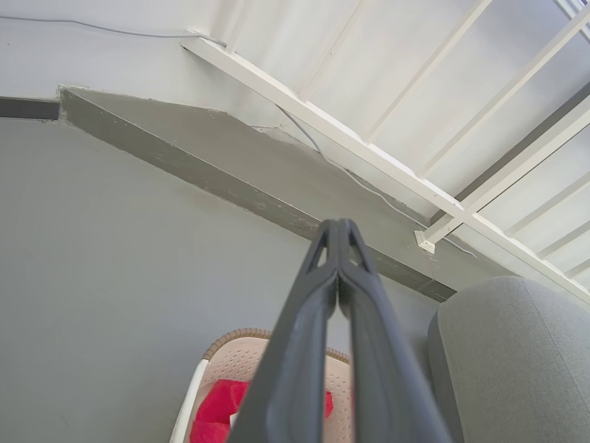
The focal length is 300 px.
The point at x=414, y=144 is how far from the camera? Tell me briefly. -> Its depth is about 37.6 inches.
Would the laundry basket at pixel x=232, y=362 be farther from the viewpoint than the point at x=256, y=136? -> no
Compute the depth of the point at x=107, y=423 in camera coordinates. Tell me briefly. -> The camera is 15.5 inches from the point at x=107, y=423.
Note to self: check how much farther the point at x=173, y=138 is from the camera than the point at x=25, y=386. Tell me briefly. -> That's about 11.7 inches.
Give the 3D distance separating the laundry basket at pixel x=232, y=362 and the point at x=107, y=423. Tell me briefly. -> ~6.5 inches
